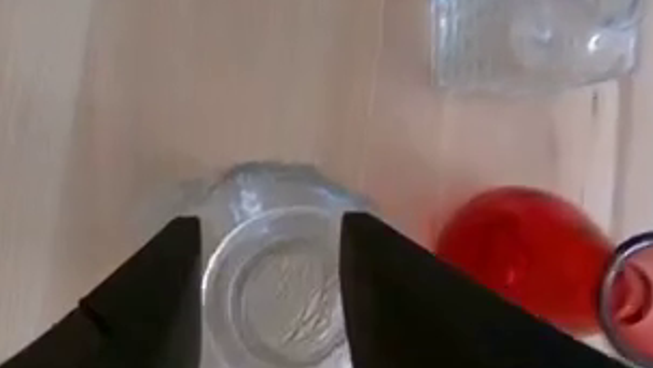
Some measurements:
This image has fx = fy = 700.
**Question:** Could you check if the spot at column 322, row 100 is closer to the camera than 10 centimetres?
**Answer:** no

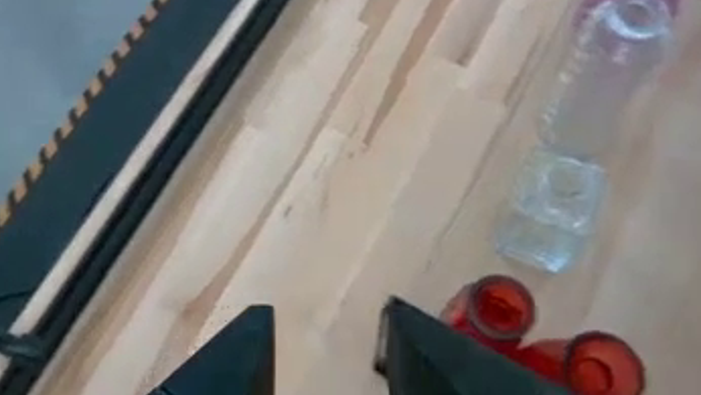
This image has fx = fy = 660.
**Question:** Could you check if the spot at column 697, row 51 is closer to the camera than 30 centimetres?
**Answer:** no

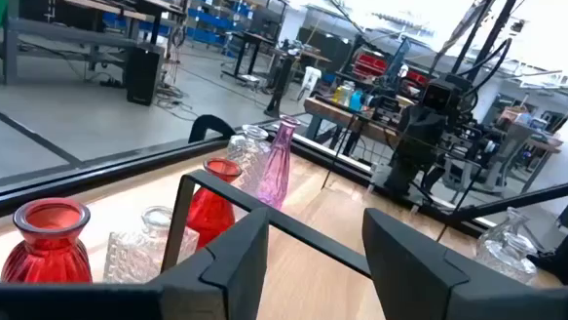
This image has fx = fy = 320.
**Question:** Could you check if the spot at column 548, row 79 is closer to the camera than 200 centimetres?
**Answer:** no

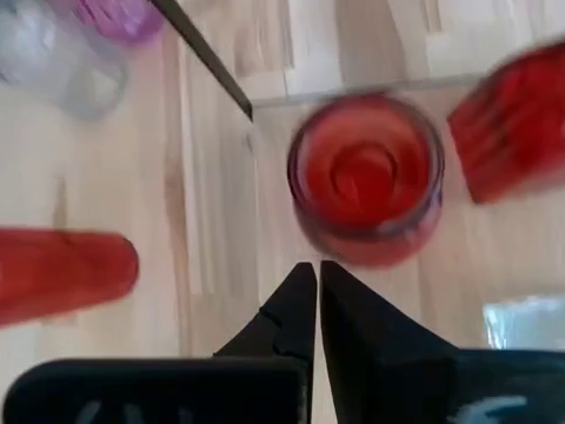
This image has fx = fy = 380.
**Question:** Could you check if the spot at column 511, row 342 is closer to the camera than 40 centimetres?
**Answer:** yes

